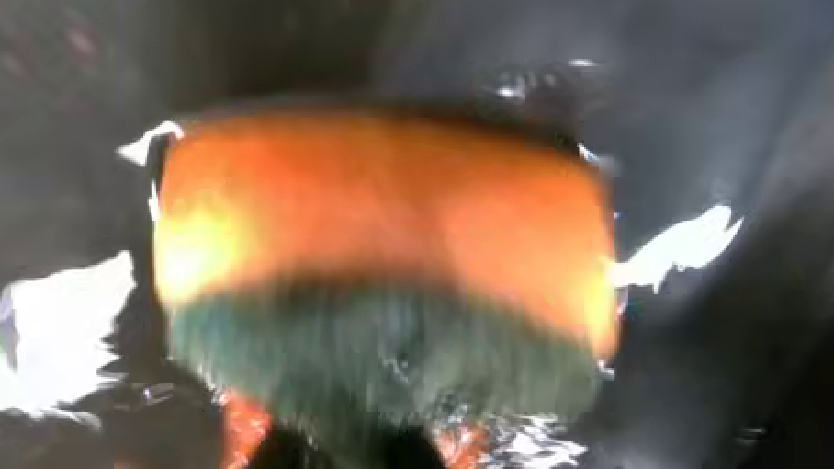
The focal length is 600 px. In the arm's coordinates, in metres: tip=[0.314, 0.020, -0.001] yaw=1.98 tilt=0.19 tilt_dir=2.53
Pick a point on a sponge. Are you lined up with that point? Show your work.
Sponge: at (386, 251)
Going straight down, the gripper lands at: (338, 396)
Gap right in the image ≈ 0.004 m
Gap up in the image ≈ 0.033 m
Image right, in the arm's axes = (cos(yaw), sin(yaw)) = (cos(1.98), sin(1.98)) = (-0.398, 0.917)
Image up, in the arm's axes = (-sin(yaw), cos(yaw)) = (-0.917, -0.398)
Move = gap right × image right + gap up × image up = 0.004 × (-0.398, 0.917) + 0.033 × (-0.917, -0.398) = (-0.032, -0.009) m
Target = tip + move = (0.314, 0.020) + (-0.032, -0.009) = (0.282, 0.011) m
Distance to move = √((-0.032)² + (-0.009)²) = 0.033 m
Lined up (within 0.02 m)? 0.033 ≥ 0.02, so no
